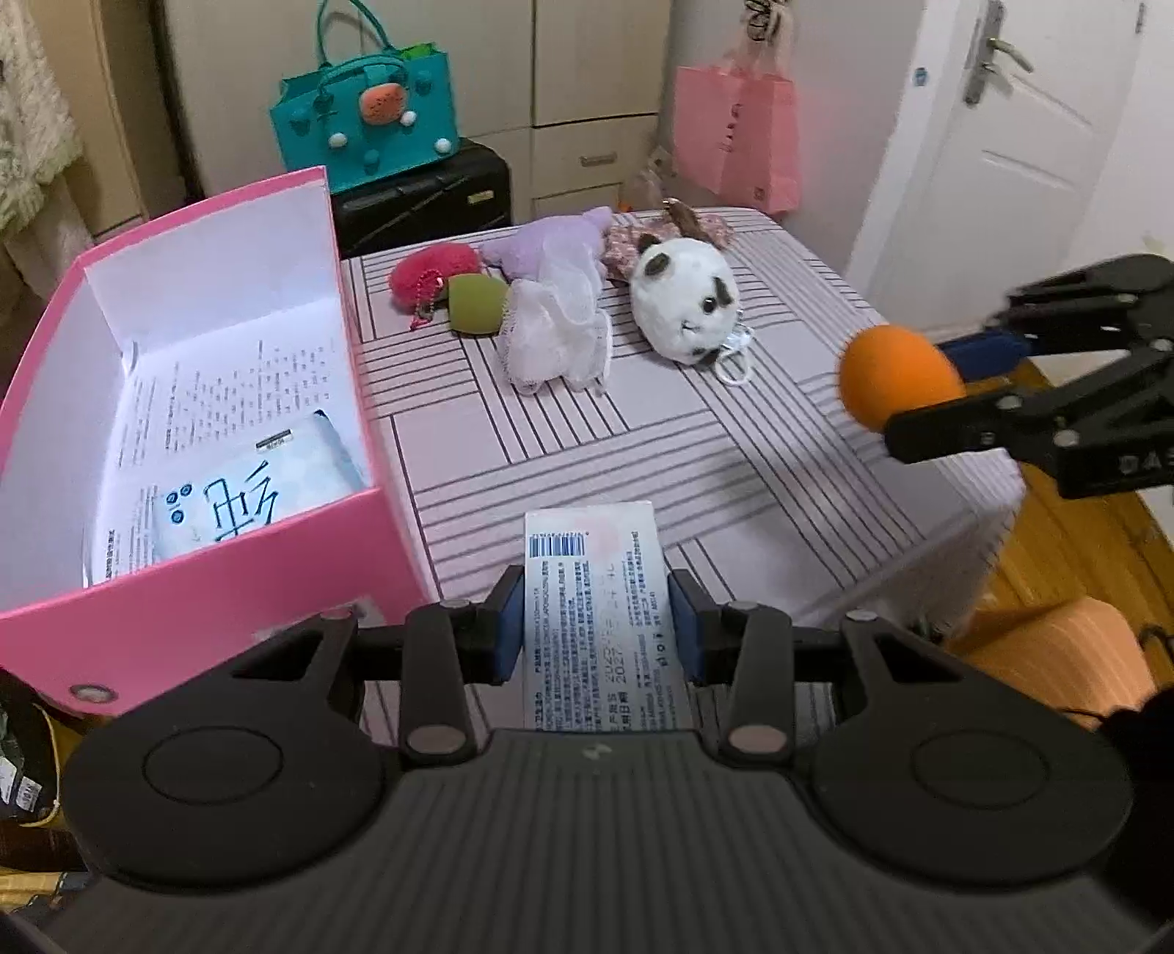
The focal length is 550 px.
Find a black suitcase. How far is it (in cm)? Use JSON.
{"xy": [425, 194], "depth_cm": 82.3}
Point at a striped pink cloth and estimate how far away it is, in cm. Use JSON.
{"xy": [660, 455], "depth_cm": 30.1}
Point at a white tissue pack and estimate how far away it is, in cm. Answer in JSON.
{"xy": [601, 609], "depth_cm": 13.8}
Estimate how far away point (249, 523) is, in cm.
23.2
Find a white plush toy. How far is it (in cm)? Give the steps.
Position in the image: (686, 312)
Opposite edges: (630, 299), (739, 303)
Span in the image = sqrt((739 - 630)**2 + (303 - 299)**2) = 109 px
Real span ~ 6.7 cm
Distance from the camera = focal length * real span / span in the image = 550 * 6.7 / 109 = 33.8 cm
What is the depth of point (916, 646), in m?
0.078
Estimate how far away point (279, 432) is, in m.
0.262
